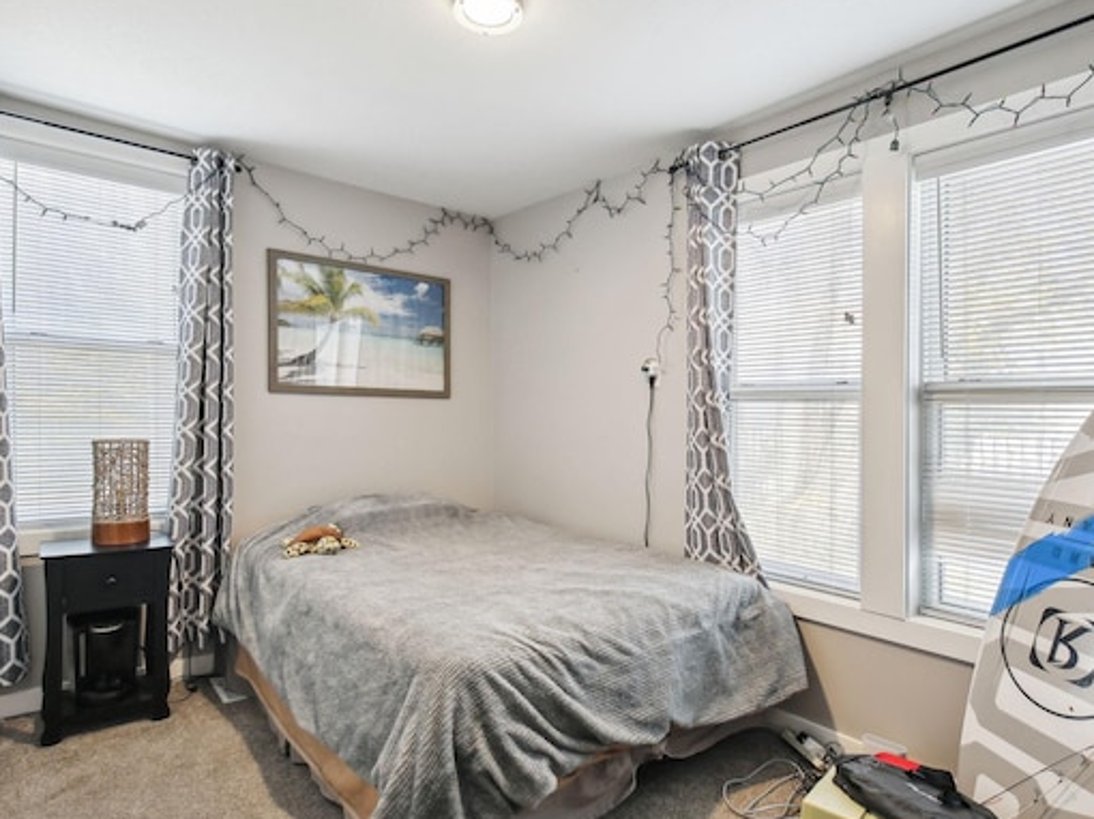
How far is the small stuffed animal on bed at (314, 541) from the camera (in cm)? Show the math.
Endpoints: (282, 549), (356, 542)
Physical size ≈ 31.5 cm
Size in the image = √((356 − 282)² + (549 − 542)²) = 74 px
Focal length ≈ 660 px
Distance from the camera = focal length × physical size ÷ size in the image = 660 × 31.5 ÷ 74 = 280.9 cm
